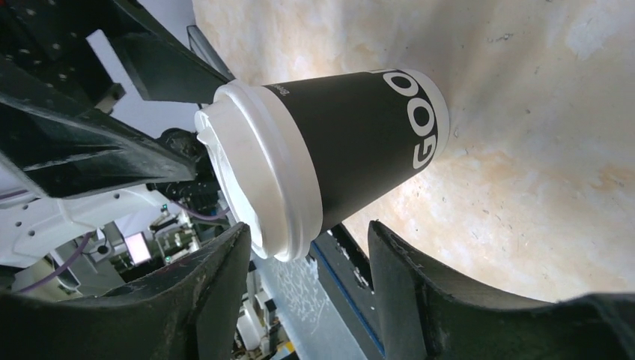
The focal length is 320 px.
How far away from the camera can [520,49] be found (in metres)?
0.135

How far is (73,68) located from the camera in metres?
0.189

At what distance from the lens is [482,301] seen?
0.206 ft

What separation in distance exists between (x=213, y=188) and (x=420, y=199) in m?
0.319

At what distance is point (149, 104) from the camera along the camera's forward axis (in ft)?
2.243

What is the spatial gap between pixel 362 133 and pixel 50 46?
0.567 feet

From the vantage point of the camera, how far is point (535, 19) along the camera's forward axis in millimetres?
126

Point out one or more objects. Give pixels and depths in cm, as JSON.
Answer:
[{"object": "cup", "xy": [360, 143], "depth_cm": 14.2}]

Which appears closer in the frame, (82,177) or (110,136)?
(110,136)

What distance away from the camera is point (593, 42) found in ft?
0.373

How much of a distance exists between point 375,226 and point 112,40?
0.194m

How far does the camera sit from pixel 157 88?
0.714ft

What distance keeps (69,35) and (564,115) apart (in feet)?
0.824

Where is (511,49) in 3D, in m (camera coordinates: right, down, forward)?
(0.083, -0.057, 0.138)

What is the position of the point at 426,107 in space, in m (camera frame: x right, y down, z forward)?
(0.056, -0.038, 0.166)

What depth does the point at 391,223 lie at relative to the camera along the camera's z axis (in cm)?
26.5

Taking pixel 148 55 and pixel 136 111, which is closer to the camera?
pixel 148 55

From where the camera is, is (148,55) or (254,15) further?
(254,15)
